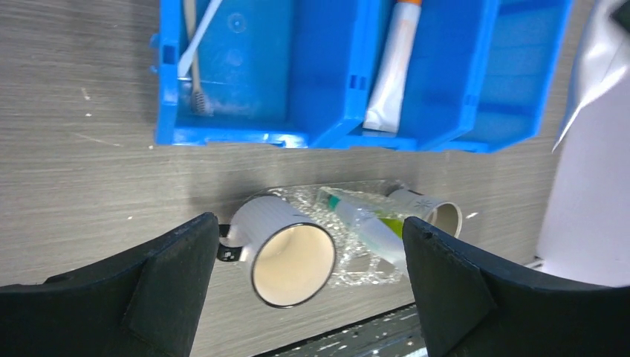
The point at (568,239) nearer to the lens than the point at (492,275)?
Answer:
no
The point at (89,15) vs the point at (77,284): is the first one farther from the camera?
Answer:
yes
What is the depth value of the point at (91,146)? Report lengths in metres. Just the number.
Answer:
0.284
